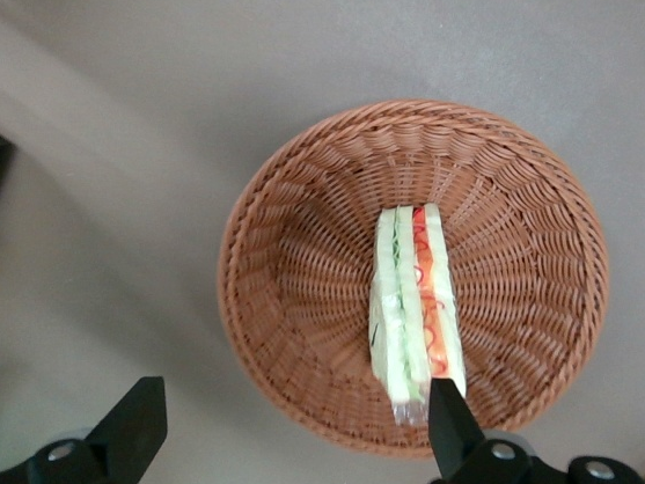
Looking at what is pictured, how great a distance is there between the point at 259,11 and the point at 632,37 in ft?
0.905

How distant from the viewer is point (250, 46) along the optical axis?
35.7 centimetres

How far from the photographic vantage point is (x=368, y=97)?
0.355m

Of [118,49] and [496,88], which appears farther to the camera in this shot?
[118,49]

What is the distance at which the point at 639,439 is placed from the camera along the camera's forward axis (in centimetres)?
40.6

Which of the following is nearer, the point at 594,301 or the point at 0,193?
the point at 594,301

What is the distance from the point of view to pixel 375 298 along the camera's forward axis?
13.11 inches

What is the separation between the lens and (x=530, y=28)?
0.324 metres

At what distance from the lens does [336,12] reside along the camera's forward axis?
0.340m

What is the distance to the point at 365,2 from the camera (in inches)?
13.21

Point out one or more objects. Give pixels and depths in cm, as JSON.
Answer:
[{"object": "sandwich", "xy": [415, 306], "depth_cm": 30.5}, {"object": "basket", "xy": [298, 248], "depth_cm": 38.8}]

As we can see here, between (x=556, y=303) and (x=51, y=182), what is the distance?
1.484ft

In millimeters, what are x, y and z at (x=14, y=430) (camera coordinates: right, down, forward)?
(-348, 213, 514)

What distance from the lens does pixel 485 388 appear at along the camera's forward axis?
386 mm

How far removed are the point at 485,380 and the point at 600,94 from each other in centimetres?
24.9

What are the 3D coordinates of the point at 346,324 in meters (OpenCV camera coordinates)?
(0.021, 0.073, 0.393)

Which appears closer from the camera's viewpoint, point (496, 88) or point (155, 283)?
point (496, 88)

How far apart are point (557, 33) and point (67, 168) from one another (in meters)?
0.422
